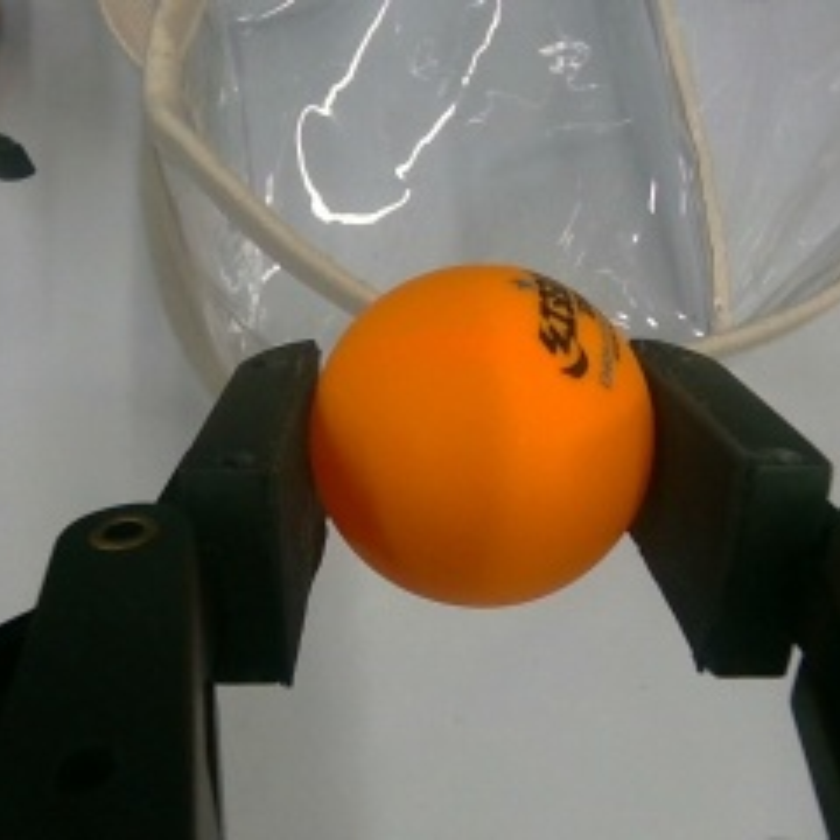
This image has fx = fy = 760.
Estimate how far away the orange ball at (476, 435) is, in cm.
9.2
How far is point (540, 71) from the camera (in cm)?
37.4
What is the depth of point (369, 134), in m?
0.36
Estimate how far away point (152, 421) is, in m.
0.34
